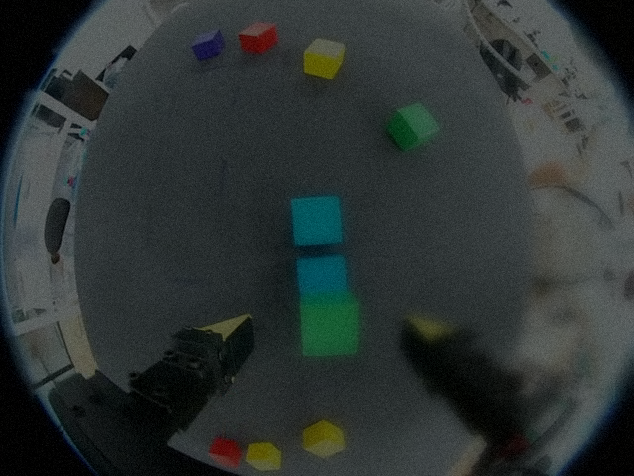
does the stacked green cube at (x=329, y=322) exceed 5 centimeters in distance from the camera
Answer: yes
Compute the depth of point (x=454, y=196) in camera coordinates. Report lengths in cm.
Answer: 17.0 centimeters
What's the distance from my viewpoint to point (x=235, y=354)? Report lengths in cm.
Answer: 8.1 centimeters
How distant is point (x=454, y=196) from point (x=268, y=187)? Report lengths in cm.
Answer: 16.8 centimeters
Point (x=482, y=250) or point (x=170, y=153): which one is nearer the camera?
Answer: point (x=170, y=153)
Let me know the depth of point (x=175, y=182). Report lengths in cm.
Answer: 14.9 centimeters
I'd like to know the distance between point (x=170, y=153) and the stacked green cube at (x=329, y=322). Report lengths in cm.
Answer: 20.6 centimeters
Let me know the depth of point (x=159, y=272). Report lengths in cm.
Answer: 14.7 centimeters
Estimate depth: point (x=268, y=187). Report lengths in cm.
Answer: 15.6 centimeters
